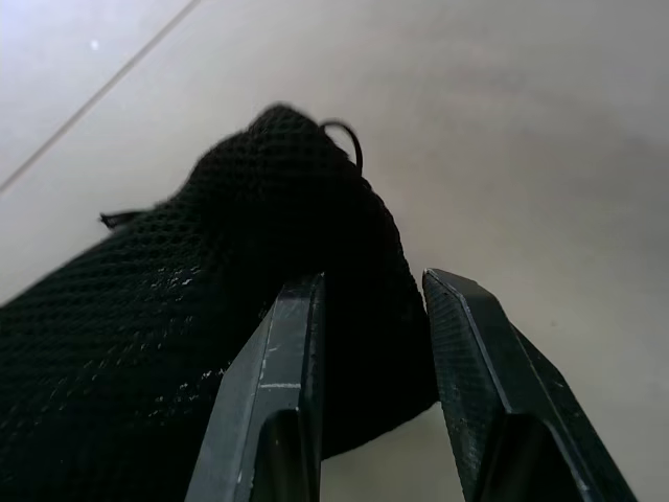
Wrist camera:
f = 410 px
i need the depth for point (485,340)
The depth is 6.4 centimeters.
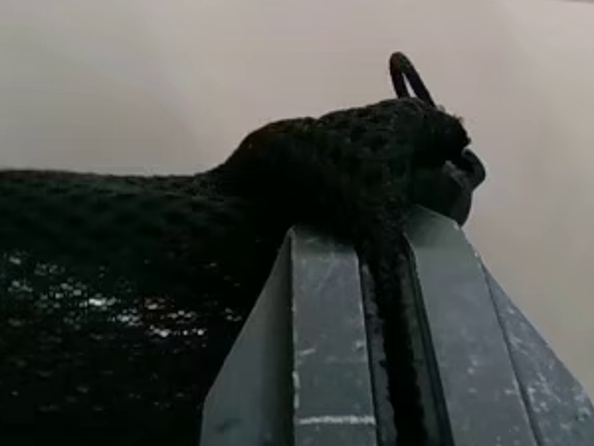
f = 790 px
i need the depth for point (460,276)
The depth is 7.1 centimeters.
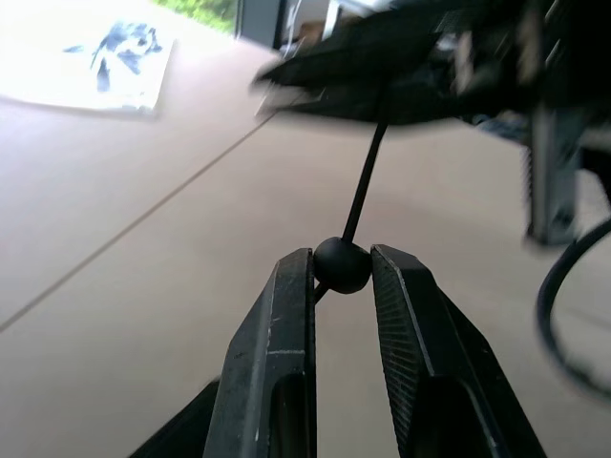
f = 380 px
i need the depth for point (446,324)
The depth is 6.6 centimeters.
